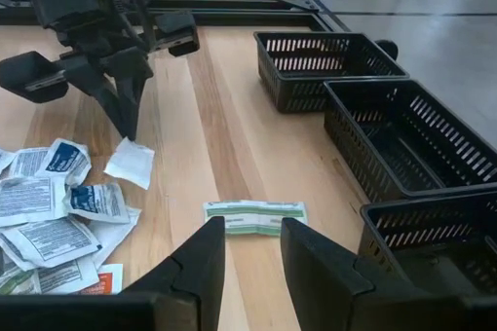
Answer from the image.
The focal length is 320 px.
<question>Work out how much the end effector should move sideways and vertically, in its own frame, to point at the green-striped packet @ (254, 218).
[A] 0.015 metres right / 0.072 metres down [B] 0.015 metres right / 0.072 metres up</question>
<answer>[A]</answer>
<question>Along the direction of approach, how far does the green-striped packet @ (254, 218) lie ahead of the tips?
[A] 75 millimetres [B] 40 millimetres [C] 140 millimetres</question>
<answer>[C]</answer>
